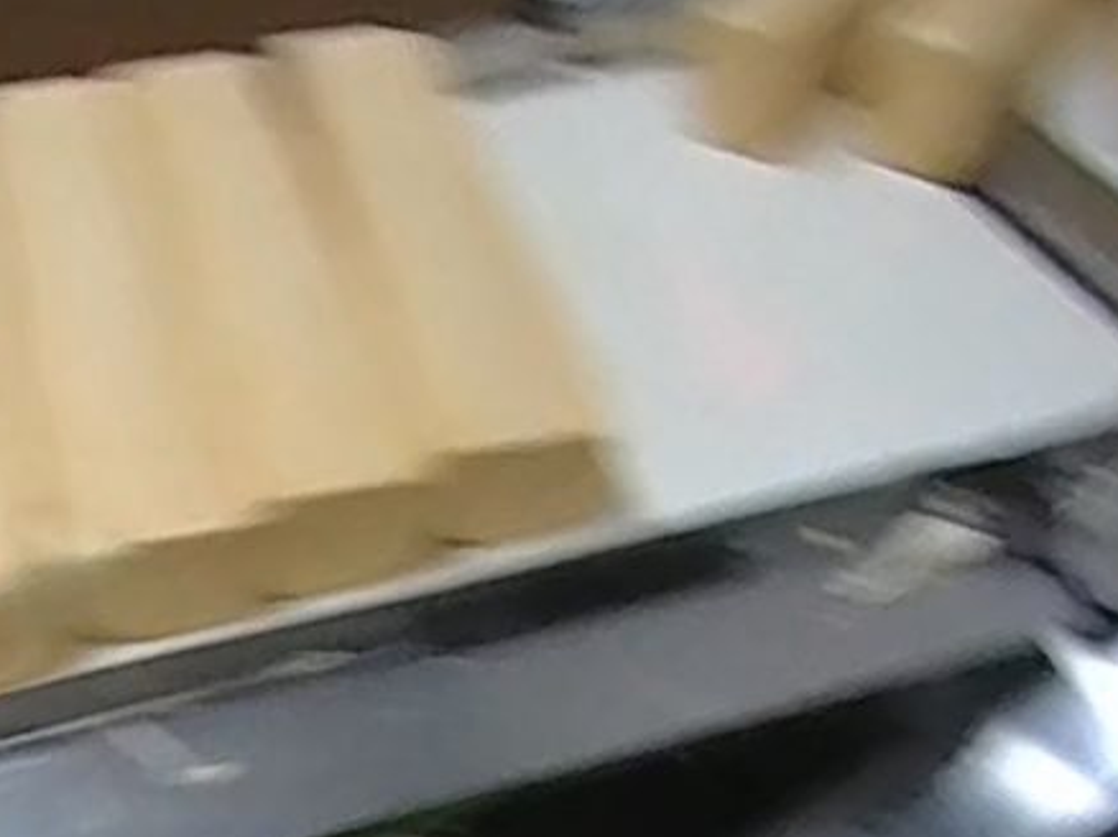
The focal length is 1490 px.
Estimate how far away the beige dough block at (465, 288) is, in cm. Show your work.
Edges: (358, 30), (544, 535)
Physical size ~ 25.7 cm
Size in the image = sqrt((544 - 358)**2 + (535 - 30)**2) = 538 px
Distance = focal length * physical size / size in the image = 1490 * 25.7 / 538 = 71.2 cm
